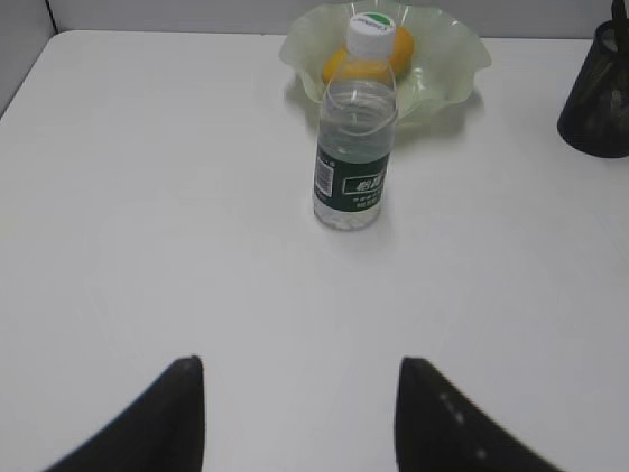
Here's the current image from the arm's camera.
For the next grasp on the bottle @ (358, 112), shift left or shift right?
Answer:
right
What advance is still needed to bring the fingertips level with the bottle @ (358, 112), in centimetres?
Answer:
30.5
